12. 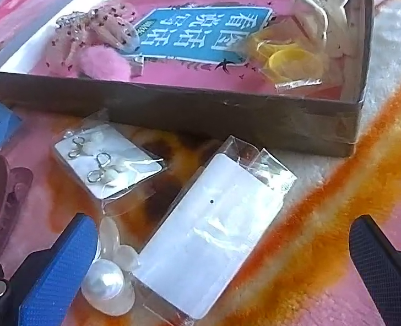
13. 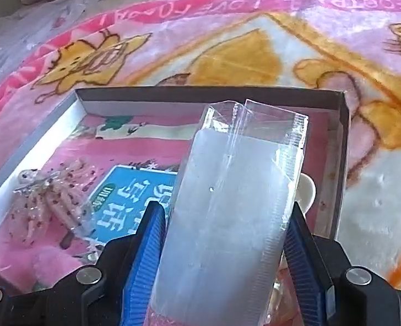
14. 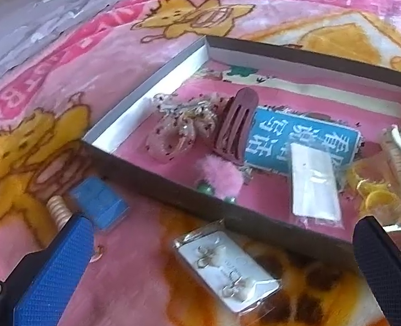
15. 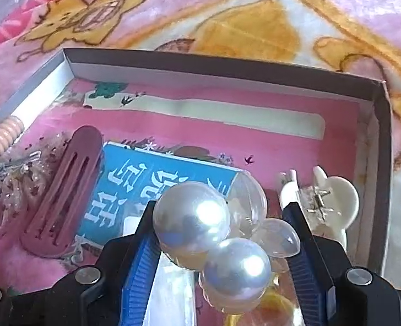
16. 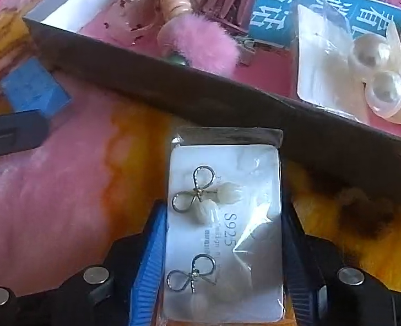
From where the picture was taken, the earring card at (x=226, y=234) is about 10.6 centimetres away.
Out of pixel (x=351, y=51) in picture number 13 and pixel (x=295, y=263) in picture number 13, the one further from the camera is pixel (x=351, y=51) in picture number 13.
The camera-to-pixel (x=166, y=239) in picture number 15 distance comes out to 9.8 centimetres.
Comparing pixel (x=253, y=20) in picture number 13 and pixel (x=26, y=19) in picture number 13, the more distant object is pixel (x=26, y=19) in picture number 13.
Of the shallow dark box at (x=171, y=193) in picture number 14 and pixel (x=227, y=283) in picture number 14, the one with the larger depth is the shallow dark box at (x=171, y=193) in picture number 14.
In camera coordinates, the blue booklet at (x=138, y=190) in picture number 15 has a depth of 22.7 centimetres.
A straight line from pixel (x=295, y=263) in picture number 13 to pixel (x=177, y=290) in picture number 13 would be 4.0 centimetres long.
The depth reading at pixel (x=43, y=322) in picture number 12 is 7.6 centimetres.
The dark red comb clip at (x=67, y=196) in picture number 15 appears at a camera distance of 21.7 centimetres.
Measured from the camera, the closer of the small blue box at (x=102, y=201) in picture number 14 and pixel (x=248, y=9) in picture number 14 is the small blue box at (x=102, y=201) in picture number 14.
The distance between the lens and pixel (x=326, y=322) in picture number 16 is 6.8 centimetres.
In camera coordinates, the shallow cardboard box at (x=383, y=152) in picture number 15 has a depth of 18.1 centimetres.
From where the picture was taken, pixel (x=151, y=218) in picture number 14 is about 27.5 centimetres away.
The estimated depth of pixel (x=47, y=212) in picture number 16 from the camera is 15.1 centimetres.
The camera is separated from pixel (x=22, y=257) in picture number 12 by 17.8 centimetres.
